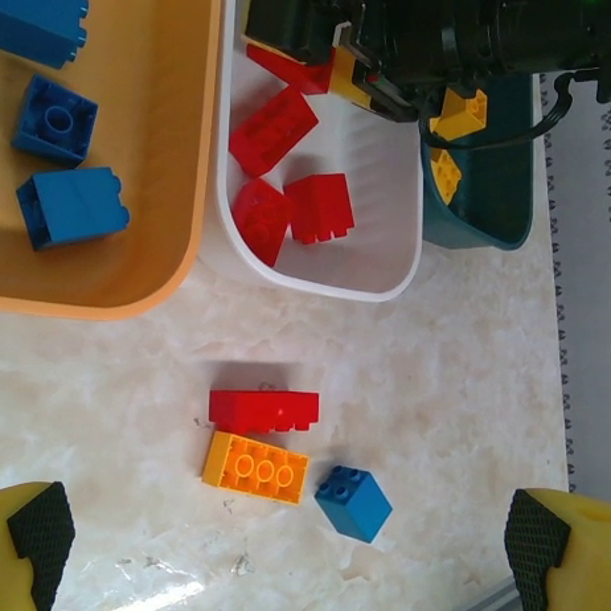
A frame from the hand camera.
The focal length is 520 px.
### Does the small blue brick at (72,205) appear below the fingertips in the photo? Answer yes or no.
No.

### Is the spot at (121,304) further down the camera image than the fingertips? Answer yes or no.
No.

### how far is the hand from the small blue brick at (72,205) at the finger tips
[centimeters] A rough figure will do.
From the fingertips, the distance to the small blue brick at (72,205) comes to 20 cm.

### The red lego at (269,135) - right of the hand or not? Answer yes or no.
no

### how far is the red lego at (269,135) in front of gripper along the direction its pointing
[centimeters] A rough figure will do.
In the pointing direction, the distance still to close between the jaws and the red lego at (269,135) is 28 cm.

